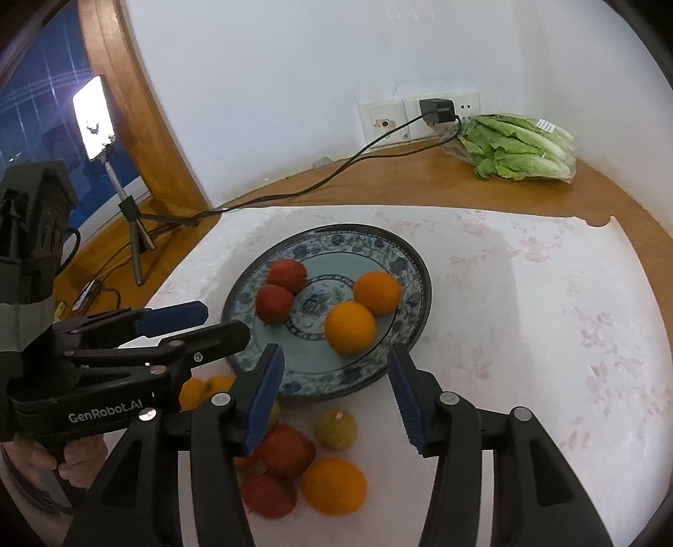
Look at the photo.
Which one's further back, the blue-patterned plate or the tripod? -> As for the blue-patterned plate and the tripod, the farther away is the tripod.
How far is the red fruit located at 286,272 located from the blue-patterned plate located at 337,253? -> The 3D distance between the red fruit located at 286,272 and the blue-patterned plate located at 337,253 comes to 2.4 inches.
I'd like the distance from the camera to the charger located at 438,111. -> The charger located at 438,111 lies at roughly 13.3 inches from the camera.
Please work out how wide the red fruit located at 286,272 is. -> The breadth of the red fruit located at 286,272 is about 1.3 inches.
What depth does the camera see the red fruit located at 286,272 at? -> The distance from the camera to the red fruit located at 286,272 is 8.2 inches.
